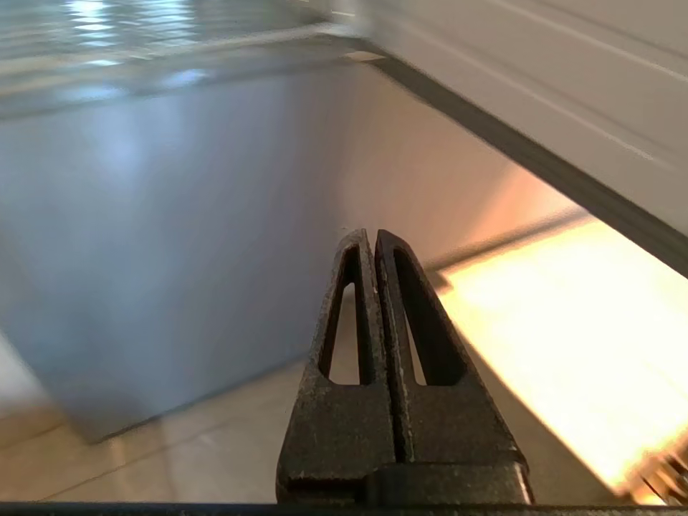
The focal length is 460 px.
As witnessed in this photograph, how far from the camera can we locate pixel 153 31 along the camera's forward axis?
51.1cm

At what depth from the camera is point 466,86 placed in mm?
546

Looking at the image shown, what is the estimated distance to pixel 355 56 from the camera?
1.759 feet

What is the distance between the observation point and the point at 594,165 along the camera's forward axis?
1.415ft

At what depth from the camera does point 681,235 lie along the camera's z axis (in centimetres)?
36.7

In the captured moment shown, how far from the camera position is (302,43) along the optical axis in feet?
1.750

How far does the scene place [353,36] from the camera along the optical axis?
557 millimetres

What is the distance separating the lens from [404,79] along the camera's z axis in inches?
22.30

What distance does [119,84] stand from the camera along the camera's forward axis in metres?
0.503
